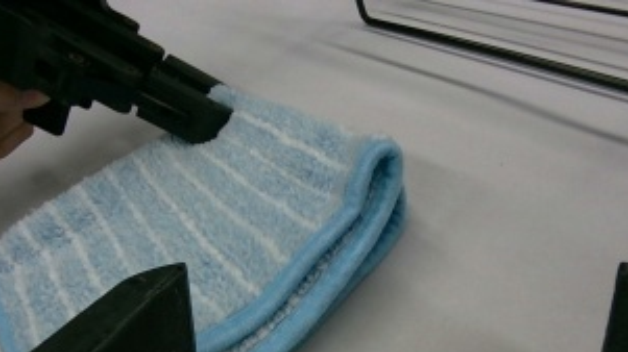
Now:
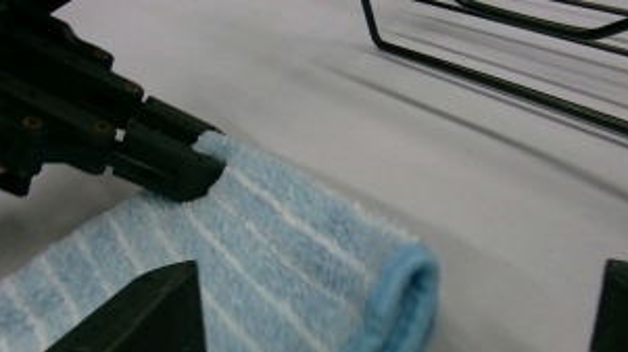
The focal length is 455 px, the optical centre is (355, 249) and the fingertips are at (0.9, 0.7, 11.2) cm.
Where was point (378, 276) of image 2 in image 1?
[355, 164]
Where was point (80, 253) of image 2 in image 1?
[109, 181]
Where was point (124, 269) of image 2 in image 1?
[147, 193]
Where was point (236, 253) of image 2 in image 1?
[242, 172]
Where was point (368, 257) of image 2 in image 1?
[348, 158]
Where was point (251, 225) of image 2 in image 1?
[254, 152]
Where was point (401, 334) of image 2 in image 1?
[373, 212]
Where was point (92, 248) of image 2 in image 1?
[120, 178]
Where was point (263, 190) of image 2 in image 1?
[265, 123]
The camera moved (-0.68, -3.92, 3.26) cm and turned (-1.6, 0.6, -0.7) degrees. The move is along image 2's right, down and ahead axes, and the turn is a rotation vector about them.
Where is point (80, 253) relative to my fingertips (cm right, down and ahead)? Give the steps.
In image 1: (109, 181)
Lens distortion: small
Corrected for the turn = (109, 181) rotated by (1.6, -0.6, 0.7) degrees = (103, 164)
Parallax in y = 164 − 253 = -89 px
Pixels from centre = 164 − 249 = -85 px
Depth = (focal length × move down − pixels from centre × move ahead) ÷ parallax = (455 × (-3.92) − (-85) × 3.26) ÷ (-89) = (-1783.6 − (-277.1)) ÷ (-89) = -1506.5 ÷ (-89) = 16.9 cm
Right of the camera = (x − centre x) × depth ÷ focal length = (80 − 355) × 16.9 ÷ 455 = -10.2 cm
Down from the camera = (y − centre y) × depth ÷ focal length = (253 − 249) × 16.9 ÷ 455 = 0.1 cm
Offset = (right, down, depth) − fingertips = (-10.2, 0.1, 16.9) − (0.9, 0.7, 11.2) = (-11.1, -0.6, 5.7) cm
Between the fingers? no
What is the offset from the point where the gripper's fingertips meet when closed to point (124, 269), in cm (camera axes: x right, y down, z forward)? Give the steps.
In image 1: (147, 193)
Lens distortion: small
Corrected for the turn = (147, 193) rotated by (1.6, -0.6, 0.7) degrees = (141, 177)
Parallax in y = 177 − 269 = -92 px
Pixels from centre = 177 − 249 = -72 px
Depth = (focal length × move down − pixels from centre × move ahead) ÷ parallax = (455 × (-3.92) − (-72) × 3.26) ÷ (-92) = (-1783.6 − (-234.72)) ÷ (-92) = -1548.88 ÷ (-92) = 16.8 cm
Right of the camera = (x − centre x) × depth ÷ focal length = (124 − 355) × 16.8 ÷ 455 = -8.5 cm
Down from the camera = (y − centre y) × depth ÷ focal length = (269 − 249) × 16.8 ÷ 455 = 0.7 cm
Offset = (right, down, depth) − fingertips = (-8.5, 0.7, 16.8) − (0.9, 0.7, 11.2) = (-9.4, 0.0, 5.6) cm
Between the fingers? no
